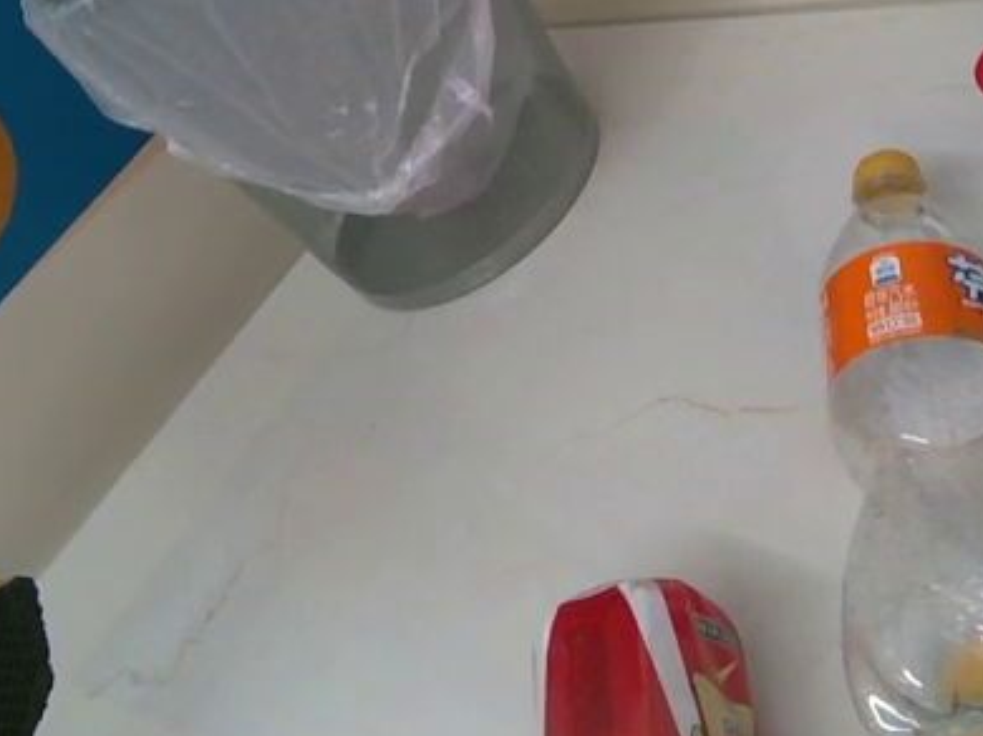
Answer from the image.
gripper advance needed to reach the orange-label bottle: 0.258 m
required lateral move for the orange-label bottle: right
